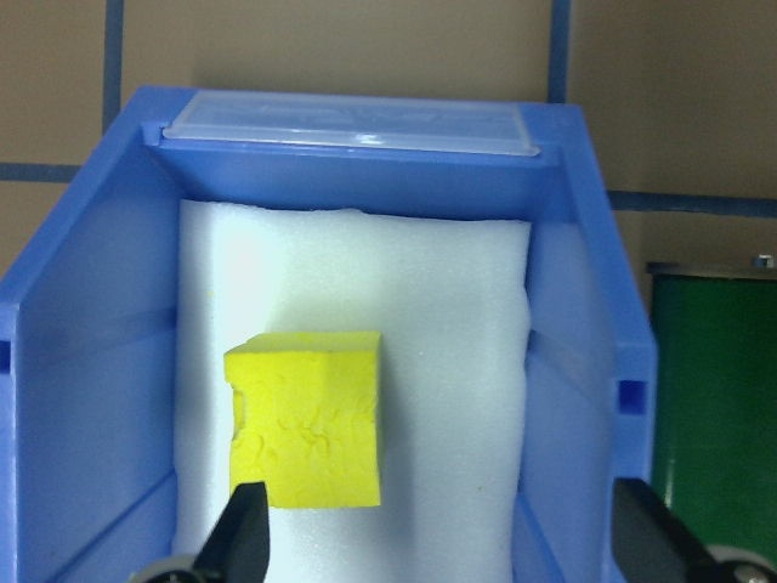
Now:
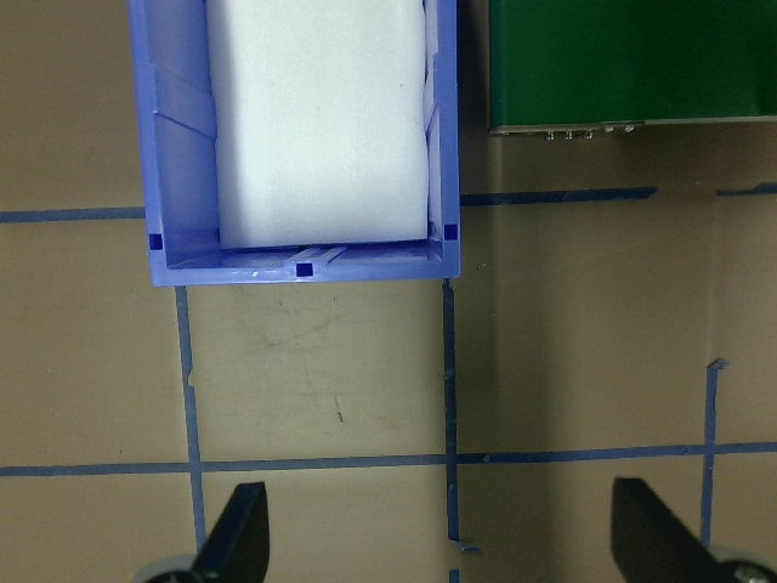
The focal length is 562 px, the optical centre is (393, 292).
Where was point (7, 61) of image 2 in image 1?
out of view
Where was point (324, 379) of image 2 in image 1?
out of view
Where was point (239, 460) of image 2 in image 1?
out of view
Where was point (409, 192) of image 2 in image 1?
out of view
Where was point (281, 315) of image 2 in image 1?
out of view
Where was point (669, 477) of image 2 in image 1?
out of view
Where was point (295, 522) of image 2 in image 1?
out of view
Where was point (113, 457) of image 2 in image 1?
out of view
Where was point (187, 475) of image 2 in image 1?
out of view
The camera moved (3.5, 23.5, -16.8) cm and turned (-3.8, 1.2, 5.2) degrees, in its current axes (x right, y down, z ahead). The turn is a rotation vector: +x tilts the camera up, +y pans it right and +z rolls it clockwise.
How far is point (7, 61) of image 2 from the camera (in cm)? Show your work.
In image 1: out of view, so can't triangulate
Depth: about 46.2 cm
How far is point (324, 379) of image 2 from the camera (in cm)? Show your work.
In image 1: out of view, so can't triangulate
Depth: about 49.4 cm
